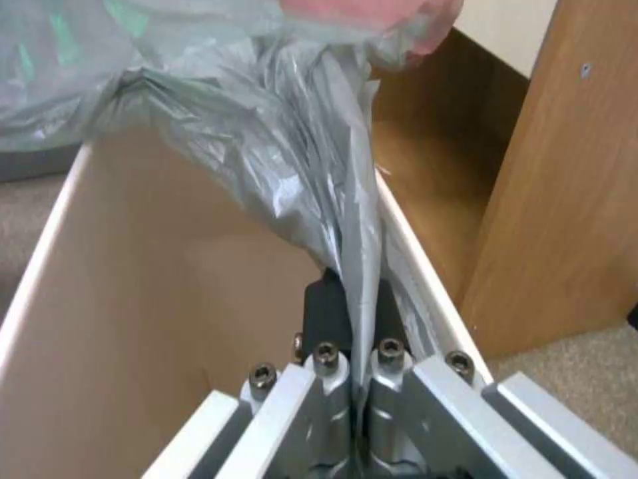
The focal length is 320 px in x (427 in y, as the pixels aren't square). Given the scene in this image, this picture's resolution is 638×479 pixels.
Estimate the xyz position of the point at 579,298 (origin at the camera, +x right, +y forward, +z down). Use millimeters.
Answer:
(349, 427, 59)

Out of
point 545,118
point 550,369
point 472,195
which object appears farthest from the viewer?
point 472,195

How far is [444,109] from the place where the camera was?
671 millimetres

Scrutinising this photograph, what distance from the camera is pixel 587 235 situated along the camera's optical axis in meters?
0.359

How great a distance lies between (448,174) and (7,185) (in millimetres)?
823

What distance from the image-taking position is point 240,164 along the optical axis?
0.440 feet

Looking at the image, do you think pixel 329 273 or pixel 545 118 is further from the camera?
pixel 545 118

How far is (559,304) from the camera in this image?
420mm

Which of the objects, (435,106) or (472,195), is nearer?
(472,195)

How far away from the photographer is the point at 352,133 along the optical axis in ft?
0.391

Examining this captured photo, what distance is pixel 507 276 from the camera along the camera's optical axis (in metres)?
0.358

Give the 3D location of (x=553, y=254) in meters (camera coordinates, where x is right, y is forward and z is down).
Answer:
(0.263, 0.359, 0.012)

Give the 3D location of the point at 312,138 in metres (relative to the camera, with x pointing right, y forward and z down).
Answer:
(-0.002, 0.127, -0.030)

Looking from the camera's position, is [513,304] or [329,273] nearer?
[329,273]

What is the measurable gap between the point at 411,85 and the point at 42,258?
633 millimetres

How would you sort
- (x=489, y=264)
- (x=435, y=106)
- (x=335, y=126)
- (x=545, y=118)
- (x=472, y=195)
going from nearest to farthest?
1. (x=335, y=126)
2. (x=545, y=118)
3. (x=489, y=264)
4. (x=472, y=195)
5. (x=435, y=106)

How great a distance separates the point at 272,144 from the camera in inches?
5.15

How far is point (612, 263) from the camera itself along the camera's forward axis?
1.328ft

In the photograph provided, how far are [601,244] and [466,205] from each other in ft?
0.575

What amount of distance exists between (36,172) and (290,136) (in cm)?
73.0

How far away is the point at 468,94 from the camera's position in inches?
26.31

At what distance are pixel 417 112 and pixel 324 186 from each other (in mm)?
603

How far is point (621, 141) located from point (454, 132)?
0.377 metres
